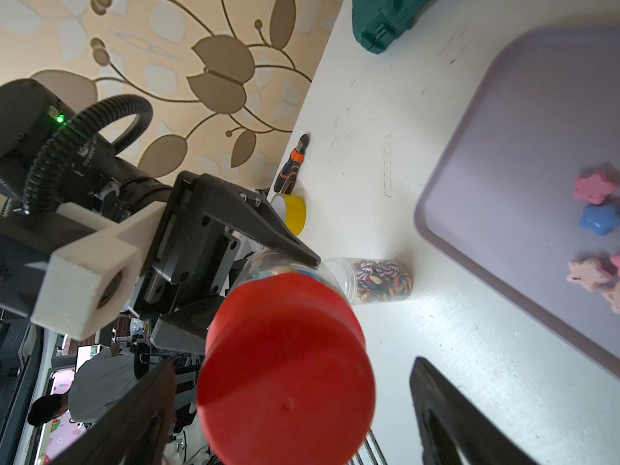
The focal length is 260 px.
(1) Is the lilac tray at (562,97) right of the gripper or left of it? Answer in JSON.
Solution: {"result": "right"}
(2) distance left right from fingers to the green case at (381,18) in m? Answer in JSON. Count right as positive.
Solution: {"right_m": 0.131}
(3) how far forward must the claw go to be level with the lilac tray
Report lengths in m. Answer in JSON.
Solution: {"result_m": 0.193}
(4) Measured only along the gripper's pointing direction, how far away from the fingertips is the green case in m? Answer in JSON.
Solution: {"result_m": 0.389}
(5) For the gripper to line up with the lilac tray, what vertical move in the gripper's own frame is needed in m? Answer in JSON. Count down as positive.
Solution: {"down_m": -0.081}
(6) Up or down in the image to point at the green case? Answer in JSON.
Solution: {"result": "up"}
